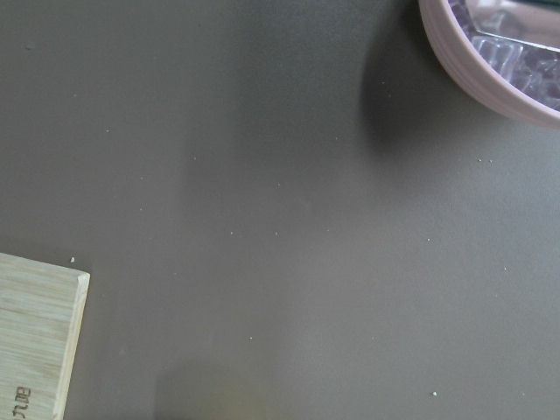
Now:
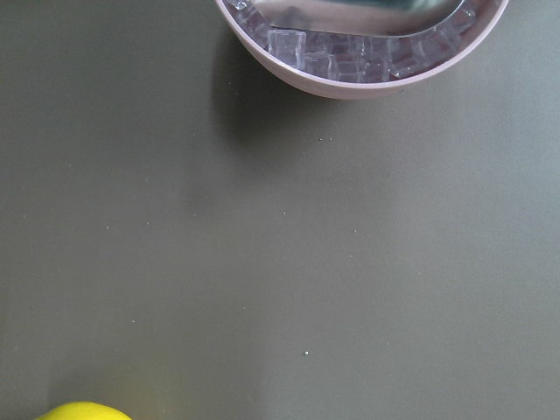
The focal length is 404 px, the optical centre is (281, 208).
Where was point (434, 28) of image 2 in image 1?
out of view
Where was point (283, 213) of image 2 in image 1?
[427, 238]
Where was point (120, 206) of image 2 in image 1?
[247, 210]
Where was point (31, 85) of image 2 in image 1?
[158, 61]
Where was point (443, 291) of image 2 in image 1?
out of view
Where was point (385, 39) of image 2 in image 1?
out of view
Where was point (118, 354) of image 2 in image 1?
[232, 371]
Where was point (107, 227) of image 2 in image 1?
[230, 233]
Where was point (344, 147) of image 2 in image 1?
[504, 172]
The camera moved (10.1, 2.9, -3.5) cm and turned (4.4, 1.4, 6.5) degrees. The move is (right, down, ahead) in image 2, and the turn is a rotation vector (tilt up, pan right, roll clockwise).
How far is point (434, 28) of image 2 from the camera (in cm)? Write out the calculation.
Same point in image 1: out of view, so can't triangulate
Depth by eye ≈ 26.8 cm
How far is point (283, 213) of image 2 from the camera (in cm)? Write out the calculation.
Same point in image 1: (427, 238)
Lens distortion: small
Without the rotation = (427, 238) rotated by (-4.4, -1.4, -6.5) degrees = (421, 253)
Shift in x = 421 - 283 = 138 px
Pixels from centre = 421 - 281 = 140 px
Depth = (focal length * move right - pixels from centre * move ahead) / shift = (404 * 10.1 - 140 * (-3.5)) / 138 = (4080.4 - (-490)) / 138 = 4570.4 / 138 = 33.1 cm
